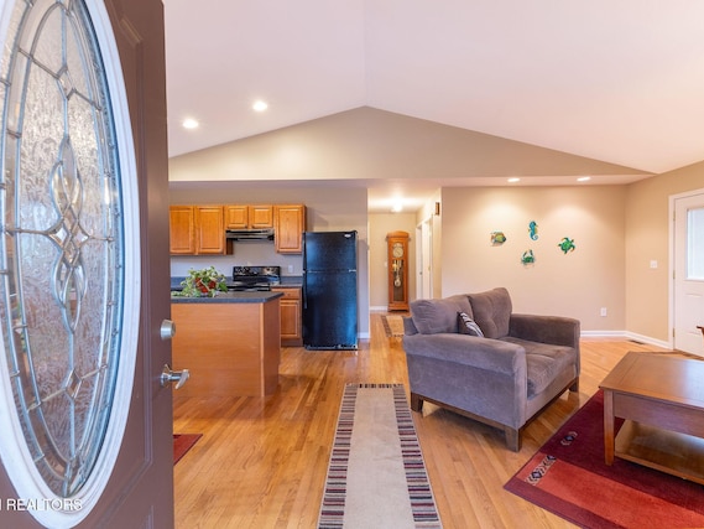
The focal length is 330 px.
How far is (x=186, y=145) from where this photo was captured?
14.3 ft

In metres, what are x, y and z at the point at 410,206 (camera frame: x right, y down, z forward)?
(1.25, -1.24, 7.06)

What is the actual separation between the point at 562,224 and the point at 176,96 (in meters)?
5.18

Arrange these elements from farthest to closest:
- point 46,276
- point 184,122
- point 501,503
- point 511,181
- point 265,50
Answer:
1. point 511,181
2. point 184,122
3. point 265,50
4. point 501,503
5. point 46,276

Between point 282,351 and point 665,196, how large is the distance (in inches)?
214

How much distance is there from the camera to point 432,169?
4397 mm

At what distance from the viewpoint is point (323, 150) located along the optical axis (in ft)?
14.5

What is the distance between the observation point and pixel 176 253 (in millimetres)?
4927

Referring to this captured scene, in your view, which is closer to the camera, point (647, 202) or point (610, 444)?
point (610, 444)

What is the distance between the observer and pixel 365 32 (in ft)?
9.50

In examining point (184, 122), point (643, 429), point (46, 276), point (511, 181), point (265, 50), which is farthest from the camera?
point (511, 181)

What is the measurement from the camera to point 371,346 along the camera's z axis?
4742 millimetres

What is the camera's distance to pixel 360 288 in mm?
5190

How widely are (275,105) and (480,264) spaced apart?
3.53 m

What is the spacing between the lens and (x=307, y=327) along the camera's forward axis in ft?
15.3

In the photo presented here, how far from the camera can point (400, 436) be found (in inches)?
90.9

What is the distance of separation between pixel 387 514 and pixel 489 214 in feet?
14.1

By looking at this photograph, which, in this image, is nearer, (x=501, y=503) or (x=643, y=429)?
(x=501, y=503)

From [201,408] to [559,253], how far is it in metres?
5.00

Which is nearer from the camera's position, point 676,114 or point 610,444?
point 610,444

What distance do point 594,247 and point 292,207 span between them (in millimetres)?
4492

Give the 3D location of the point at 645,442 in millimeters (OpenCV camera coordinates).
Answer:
(1836, 1113, 2009)

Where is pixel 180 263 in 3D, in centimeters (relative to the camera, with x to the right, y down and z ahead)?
(-263, -2, 527)
